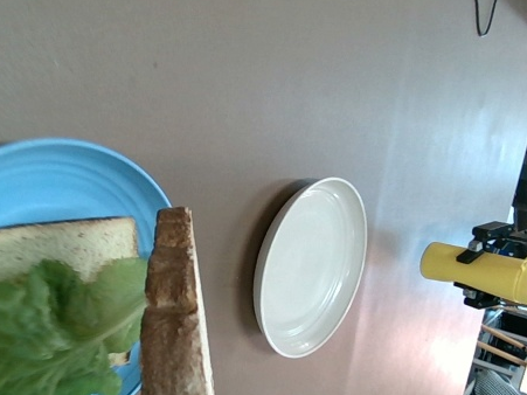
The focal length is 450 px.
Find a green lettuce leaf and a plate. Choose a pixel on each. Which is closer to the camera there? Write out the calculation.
Green lettuce leaf: at (19, 348), depth ≈ 25.7 cm
Plate: at (312, 254), depth ≈ 51.9 cm
Comparison: 25.7 < 51.9
Closer: green lettuce leaf
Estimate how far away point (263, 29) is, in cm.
38.6
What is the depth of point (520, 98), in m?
1.038
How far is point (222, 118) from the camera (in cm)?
37.6
